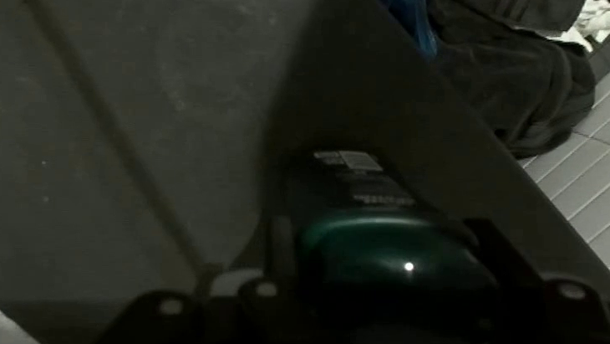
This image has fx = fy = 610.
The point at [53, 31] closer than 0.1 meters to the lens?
no
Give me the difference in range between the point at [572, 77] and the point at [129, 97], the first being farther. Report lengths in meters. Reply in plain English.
by 0.923 meters
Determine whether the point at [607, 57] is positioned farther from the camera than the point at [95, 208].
yes
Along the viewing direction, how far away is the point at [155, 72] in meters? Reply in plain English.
Looks like 0.248 meters.
